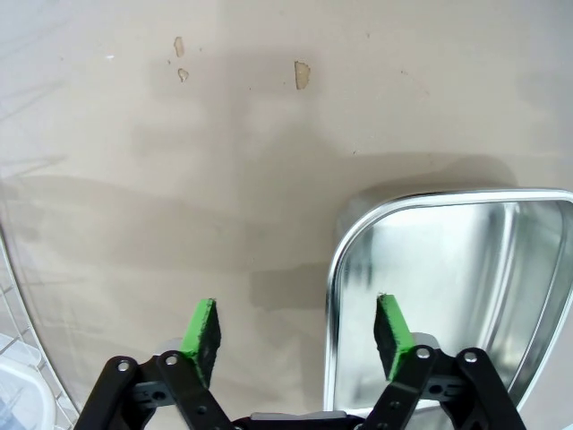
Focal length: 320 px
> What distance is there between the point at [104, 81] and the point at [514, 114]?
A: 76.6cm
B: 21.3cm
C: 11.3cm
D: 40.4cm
B
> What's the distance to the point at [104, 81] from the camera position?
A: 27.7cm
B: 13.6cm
B
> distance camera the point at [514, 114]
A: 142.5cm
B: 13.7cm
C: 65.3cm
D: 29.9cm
B
